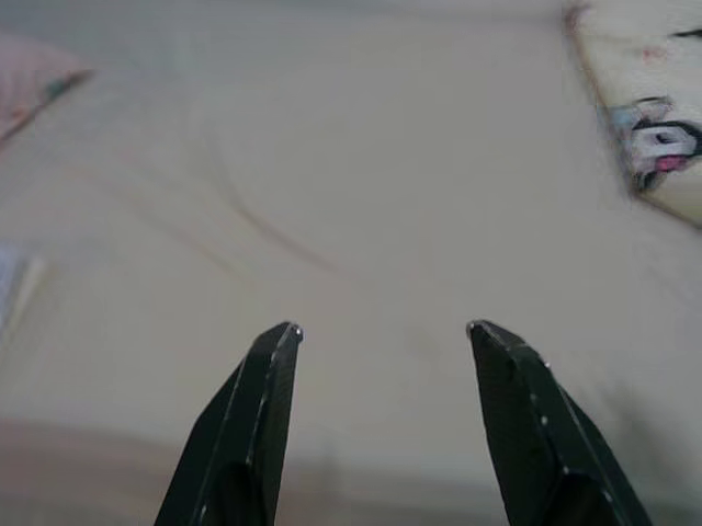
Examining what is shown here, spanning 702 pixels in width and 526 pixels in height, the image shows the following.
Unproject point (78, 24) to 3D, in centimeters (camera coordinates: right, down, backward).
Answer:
(-50.8, -43.3, -82.2)

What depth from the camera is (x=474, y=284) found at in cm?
46.8

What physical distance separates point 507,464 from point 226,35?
2.938ft

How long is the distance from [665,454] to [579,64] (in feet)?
2.149

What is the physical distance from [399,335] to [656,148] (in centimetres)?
40.8

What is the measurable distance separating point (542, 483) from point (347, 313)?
373 millimetres

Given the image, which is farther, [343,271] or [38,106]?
[38,106]

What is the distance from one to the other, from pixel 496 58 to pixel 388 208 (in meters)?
0.448

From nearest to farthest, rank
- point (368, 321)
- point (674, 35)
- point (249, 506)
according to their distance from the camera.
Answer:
point (249, 506)
point (368, 321)
point (674, 35)

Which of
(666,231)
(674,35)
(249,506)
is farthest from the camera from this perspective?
(674,35)

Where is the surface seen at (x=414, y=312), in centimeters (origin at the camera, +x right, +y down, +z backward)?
(5.8, 5.1, -44.3)

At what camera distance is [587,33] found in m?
0.783

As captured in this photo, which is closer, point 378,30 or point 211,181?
point 211,181

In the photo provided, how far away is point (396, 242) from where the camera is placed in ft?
1.647

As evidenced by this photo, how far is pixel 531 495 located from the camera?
7.4 cm

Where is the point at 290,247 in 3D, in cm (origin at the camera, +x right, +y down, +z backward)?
(-7.1, -1.5, -49.2)

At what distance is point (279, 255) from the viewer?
0.485m

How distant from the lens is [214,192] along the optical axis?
539 millimetres

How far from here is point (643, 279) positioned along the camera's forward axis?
48.0cm

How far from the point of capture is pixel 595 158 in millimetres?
611

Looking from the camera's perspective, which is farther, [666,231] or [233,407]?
[666,231]

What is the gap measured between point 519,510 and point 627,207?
571 mm

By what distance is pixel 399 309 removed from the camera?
1.463 feet
